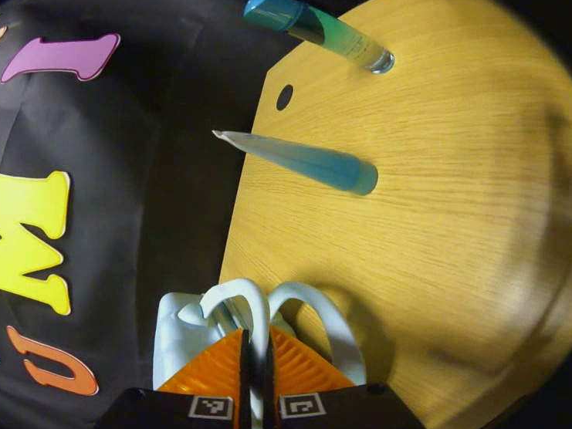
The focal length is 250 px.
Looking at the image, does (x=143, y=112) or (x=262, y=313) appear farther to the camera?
(x=143, y=112)

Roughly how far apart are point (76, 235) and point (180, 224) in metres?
0.198

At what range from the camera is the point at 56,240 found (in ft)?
0.947

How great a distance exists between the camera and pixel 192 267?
416mm

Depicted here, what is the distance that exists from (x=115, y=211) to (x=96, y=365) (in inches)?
18.20

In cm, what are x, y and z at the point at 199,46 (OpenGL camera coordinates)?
(-15.5, 38.0, -35.1)

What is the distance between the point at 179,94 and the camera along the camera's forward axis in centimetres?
35.6

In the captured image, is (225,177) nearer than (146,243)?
No

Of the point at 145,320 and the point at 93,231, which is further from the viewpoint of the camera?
the point at 145,320

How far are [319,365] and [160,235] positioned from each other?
0.368 m

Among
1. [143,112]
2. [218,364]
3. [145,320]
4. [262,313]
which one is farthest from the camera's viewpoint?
[145,320]

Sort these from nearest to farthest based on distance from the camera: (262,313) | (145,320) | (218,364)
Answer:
(218,364) < (262,313) < (145,320)

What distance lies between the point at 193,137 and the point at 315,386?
41.4 centimetres

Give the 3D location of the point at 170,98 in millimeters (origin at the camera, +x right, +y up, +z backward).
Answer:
(-192, 231, -343)

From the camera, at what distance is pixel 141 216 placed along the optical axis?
353 mm

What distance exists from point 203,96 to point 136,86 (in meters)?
0.125

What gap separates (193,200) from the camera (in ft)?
1.306

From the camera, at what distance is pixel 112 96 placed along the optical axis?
29.1cm

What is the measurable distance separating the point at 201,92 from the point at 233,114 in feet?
0.260

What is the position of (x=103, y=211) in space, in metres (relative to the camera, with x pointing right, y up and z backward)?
(-0.301, 0.008, -0.324)

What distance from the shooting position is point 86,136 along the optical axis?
0.947 ft

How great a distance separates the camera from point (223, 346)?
10.4 centimetres

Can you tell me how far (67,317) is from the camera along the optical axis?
313mm
